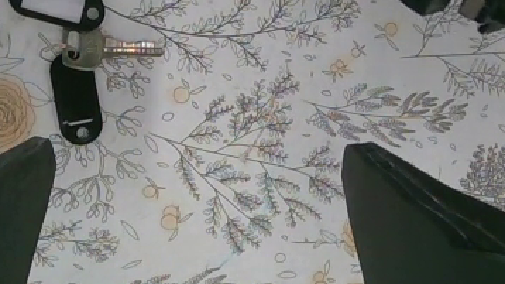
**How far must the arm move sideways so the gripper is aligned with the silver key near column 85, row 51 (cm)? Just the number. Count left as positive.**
+6.0

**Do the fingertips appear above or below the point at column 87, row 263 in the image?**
above

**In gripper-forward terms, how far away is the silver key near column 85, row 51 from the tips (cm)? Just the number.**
11.3

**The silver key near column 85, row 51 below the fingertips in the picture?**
no

